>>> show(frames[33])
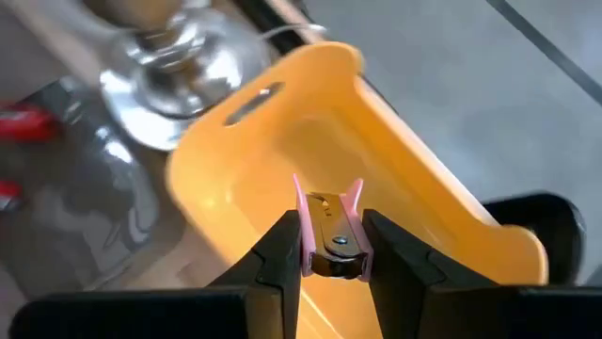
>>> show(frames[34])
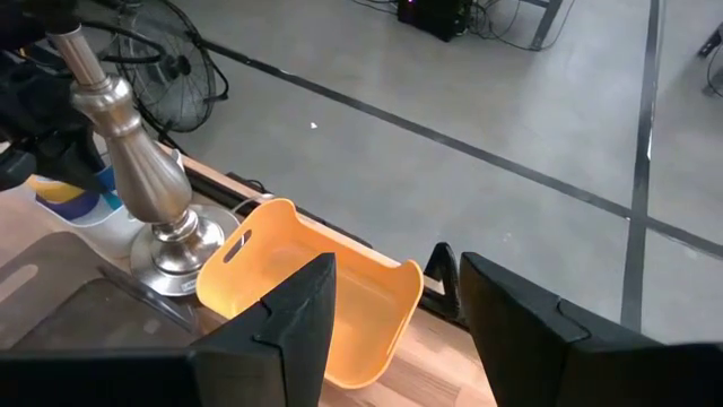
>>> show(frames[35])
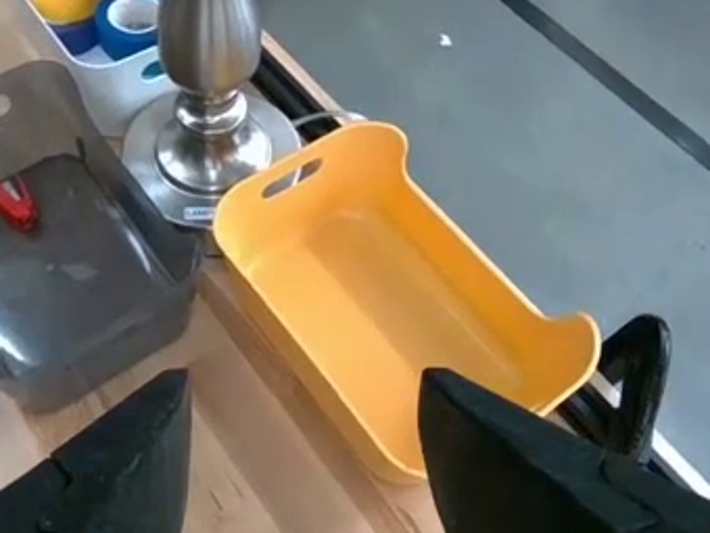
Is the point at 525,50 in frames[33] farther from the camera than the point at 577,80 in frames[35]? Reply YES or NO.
NO
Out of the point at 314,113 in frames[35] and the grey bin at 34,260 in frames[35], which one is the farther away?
The point at 314,113 in frames[35]
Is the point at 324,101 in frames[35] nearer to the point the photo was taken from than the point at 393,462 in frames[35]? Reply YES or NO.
NO
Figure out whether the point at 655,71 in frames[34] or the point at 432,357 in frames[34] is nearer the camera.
The point at 432,357 in frames[34]
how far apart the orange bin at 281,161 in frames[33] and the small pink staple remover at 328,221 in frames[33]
15.3 centimeters
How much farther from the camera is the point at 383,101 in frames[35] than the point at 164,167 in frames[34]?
143.7 centimeters
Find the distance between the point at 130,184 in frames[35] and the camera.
42.6 centimeters
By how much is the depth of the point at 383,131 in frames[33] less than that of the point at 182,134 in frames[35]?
21.6 centimeters
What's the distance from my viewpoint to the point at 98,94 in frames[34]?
25.8 centimeters
